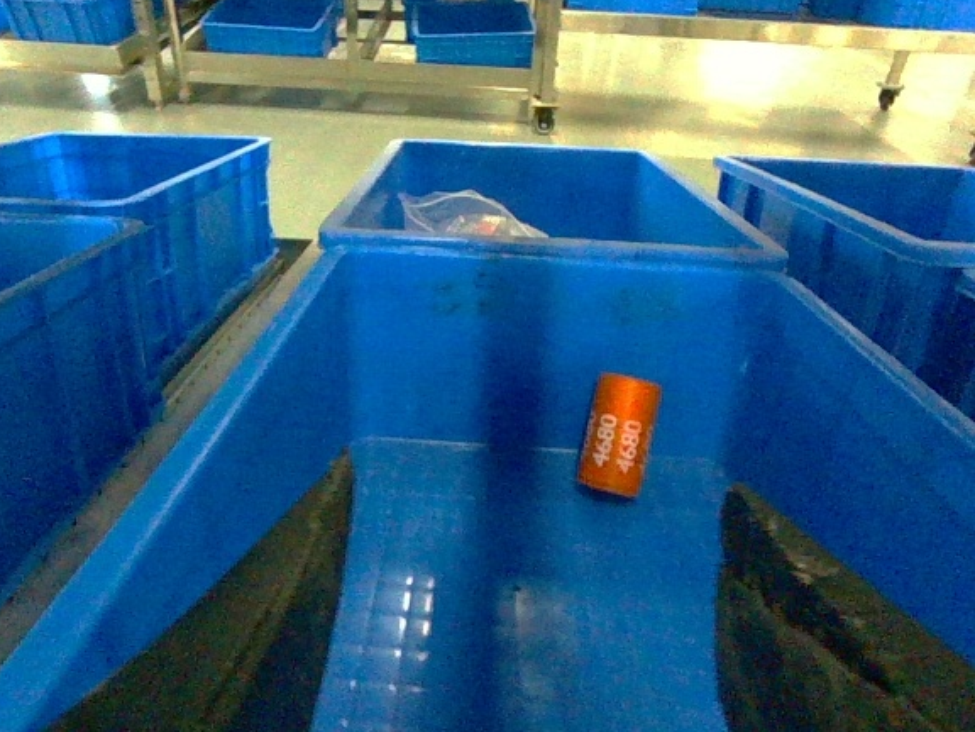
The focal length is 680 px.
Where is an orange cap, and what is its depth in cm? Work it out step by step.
Pixel: (620, 436)
Opposite edges: (607, 494), (631, 376)
Span in pixels = sqrt((631 - 607)^2 + (494 - 376)^2) = 120 px
Real span ≈ 8.2 cm
Depth = focal length * real span / span in pixels = 680 * 8.2 / 120 = 46.5 cm
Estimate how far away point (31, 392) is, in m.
0.399
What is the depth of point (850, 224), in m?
0.586
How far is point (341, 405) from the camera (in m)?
0.480
